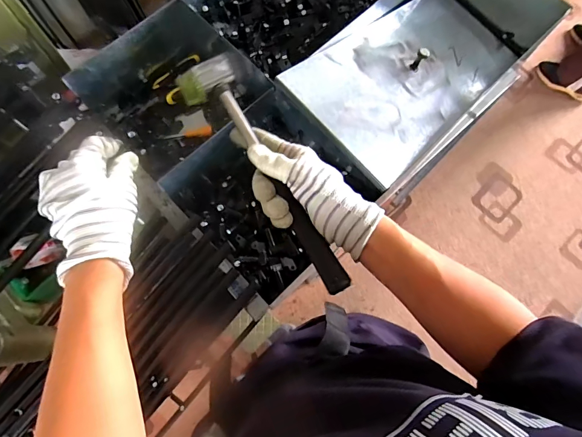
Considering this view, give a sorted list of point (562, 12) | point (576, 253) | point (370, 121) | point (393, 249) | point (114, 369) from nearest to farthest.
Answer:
1. point (114, 369)
2. point (393, 249)
3. point (370, 121)
4. point (562, 12)
5. point (576, 253)

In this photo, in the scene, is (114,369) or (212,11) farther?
(212,11)

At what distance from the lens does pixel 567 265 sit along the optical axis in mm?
1366

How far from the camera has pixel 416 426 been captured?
0.198 meters

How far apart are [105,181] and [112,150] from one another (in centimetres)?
4.1

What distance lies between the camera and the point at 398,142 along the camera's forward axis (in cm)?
48.5

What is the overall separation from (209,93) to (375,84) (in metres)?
0.236

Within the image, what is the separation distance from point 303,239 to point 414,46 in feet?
1.322

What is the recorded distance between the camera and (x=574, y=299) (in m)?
1.360

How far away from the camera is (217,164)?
54.8 cm

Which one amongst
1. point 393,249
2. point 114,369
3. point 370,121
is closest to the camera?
point 114,369

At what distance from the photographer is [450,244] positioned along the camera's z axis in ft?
4.514

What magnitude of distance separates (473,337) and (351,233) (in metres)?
0.135

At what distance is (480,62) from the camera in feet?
1.984

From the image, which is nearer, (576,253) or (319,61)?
(319,61)

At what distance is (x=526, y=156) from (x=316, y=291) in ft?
3.320

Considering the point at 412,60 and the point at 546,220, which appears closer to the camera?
the point at 412,60

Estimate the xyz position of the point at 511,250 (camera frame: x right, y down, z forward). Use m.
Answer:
(0.815, 0.119, 1.377)

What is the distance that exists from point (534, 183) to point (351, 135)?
132.1 centimetres

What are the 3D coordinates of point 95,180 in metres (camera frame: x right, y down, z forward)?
(-0.169, -0.033, 0.320)

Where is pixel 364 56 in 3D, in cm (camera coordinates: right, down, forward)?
(10.7, -23.5, 54.0)

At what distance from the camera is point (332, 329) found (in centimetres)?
42.0

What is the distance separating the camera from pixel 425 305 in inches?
12.95
